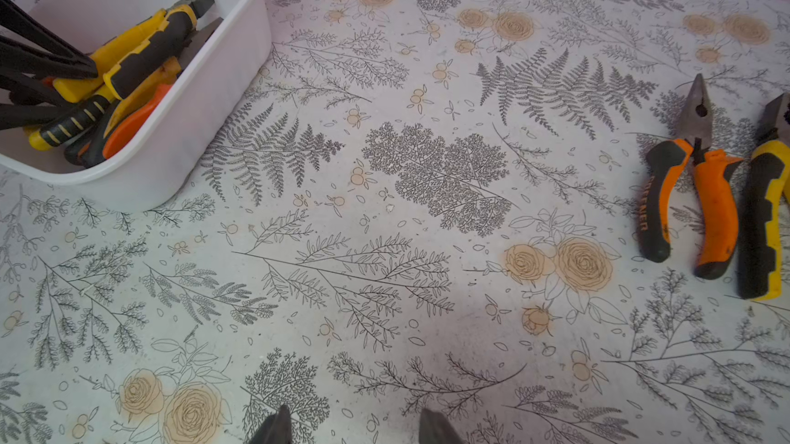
1. Suppose the picture were reflected as in a mirror. Where would the pliers at 670,154 sit relative to the gripper, left or right?
left
2. Should someone behind the camera, looking the same way, grab the white storage box at 130,183 with their left or right hand to avoid reaching across their body?
left
3. Moving the white storage box at 130,183 which way, left or right, would make it less off-centre in the picture?
right
4. If this photo were rotated a quarter turn clockwise, which part would the pliers at 670,154 end up in, top or bottom?
bottom
